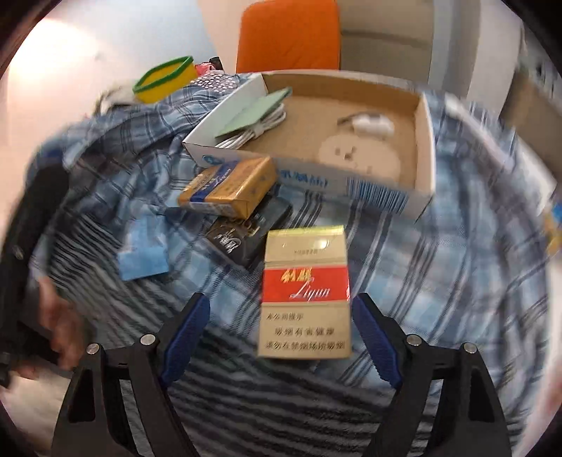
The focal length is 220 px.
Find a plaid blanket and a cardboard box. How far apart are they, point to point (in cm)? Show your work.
Plaid blanket: at (459, 275), depth ≈ 12.4 cm
Cardboard box: at (305, 321), depth ≈ 11.7 cm
Difference across the image ≈ 12.7 cm
Depth difference = 12.4 - 11.7 = 0.7 cm
Total distance = √(difference across the image² + depth difference²) = √(12.7² + 0.7²) = 12.7 cm
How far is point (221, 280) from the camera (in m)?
0.170
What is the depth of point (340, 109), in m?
0.244
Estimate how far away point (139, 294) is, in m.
0.138
